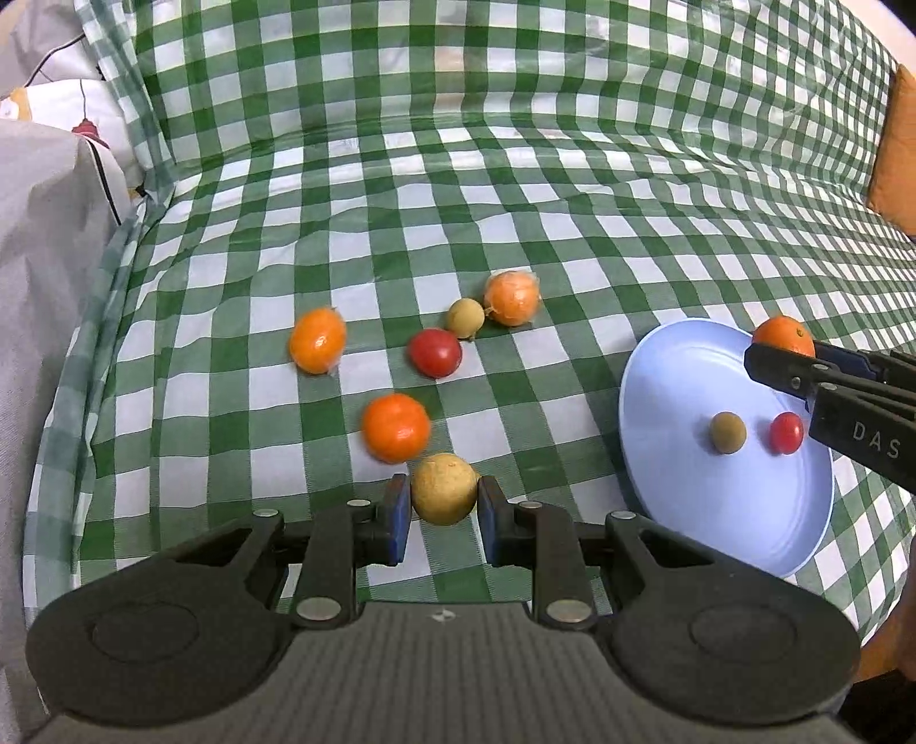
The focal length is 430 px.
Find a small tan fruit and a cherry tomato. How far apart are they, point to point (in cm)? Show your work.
Small tan fruit: at (466, 317), depth ≈ 28.7 cm
Cherry tomato: at (786, 433), depth ≈ 23.8 cm
Difference in the image plane ≈ 25.1 cm
Depth difference = 28.7 - 23.8 = 4.9 cm
Distance = √(difference in the image plane² + depth difference²) = √(25.1² + 4.9²) = 25.6 cm
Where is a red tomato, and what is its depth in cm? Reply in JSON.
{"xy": [435, 352], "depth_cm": 26.8}
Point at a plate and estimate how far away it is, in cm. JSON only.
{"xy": [675, 486], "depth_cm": 24.0}
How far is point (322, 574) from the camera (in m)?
0.069
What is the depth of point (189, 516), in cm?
20.6
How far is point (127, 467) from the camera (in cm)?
21.7
